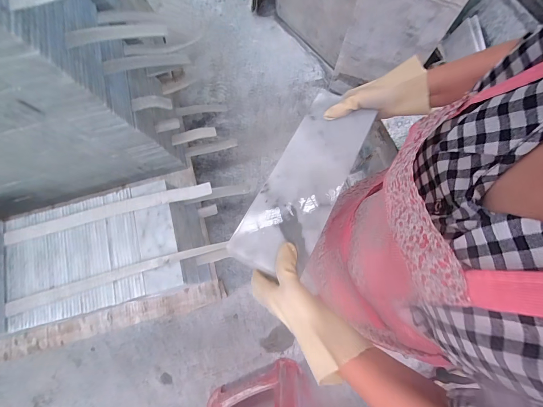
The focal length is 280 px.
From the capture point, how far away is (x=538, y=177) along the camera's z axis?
6.90 inches

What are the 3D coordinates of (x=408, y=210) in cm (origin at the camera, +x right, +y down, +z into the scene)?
(12.5, 0.6, 25.6)

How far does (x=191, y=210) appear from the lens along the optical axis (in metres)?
0.977

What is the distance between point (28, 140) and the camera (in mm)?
677

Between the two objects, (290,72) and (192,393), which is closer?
(192,393)

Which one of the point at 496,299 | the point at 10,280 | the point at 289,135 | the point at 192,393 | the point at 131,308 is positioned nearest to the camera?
the point at 496,299

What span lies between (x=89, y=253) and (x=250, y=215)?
0.614 meters

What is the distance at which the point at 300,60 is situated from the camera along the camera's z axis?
145.3cm

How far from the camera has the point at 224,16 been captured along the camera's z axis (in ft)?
4.970

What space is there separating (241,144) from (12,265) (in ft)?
3.010

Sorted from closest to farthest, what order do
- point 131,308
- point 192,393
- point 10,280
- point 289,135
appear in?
point 10,280, point 131,308, point 192,393, point 289,135

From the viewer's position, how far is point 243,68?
4.711ft

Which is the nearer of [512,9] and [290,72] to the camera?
[512,9]

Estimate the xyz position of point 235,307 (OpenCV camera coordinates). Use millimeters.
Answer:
(-147, 428, 1151)

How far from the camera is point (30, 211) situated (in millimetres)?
1021

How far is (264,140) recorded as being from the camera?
1336mm

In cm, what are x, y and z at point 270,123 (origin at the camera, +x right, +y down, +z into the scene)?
(-0.4, -38.6, 135.6)

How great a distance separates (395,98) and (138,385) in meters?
1.333

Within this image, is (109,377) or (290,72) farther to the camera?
(290,72)

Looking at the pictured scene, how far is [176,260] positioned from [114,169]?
406mm

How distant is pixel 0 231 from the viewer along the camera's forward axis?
0.774 meters

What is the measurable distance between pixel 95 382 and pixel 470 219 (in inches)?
56.53

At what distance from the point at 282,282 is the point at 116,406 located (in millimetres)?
1211
